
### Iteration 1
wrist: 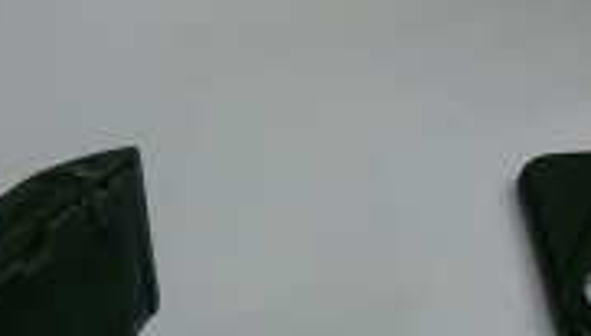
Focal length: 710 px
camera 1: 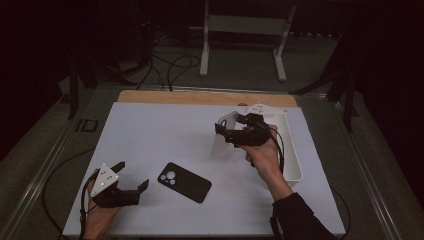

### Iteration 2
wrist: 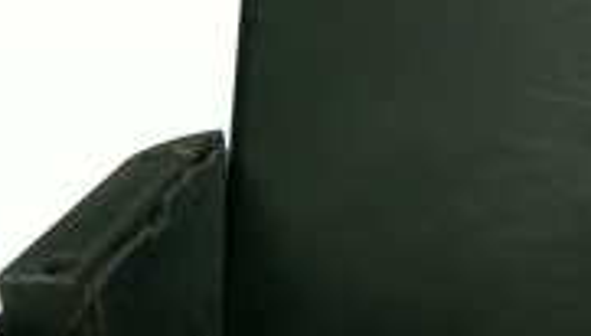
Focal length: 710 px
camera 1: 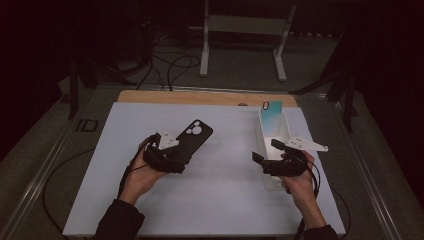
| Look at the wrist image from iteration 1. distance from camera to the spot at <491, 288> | 7.6 inches |
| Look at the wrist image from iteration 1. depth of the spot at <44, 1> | 13.8 inches |
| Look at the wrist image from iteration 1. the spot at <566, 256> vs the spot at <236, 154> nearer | The spot at <566, 256> |
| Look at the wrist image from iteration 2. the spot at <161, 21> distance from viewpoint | 11.7 inches |
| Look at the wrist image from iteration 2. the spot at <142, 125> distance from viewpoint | 10.7 inches |
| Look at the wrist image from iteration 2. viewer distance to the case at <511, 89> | 3.4 inches |
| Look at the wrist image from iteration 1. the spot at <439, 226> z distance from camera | 8.4 inches |
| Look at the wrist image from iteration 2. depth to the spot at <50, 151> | 10.8 inches |
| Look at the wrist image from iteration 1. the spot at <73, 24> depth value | 13.0 inches |
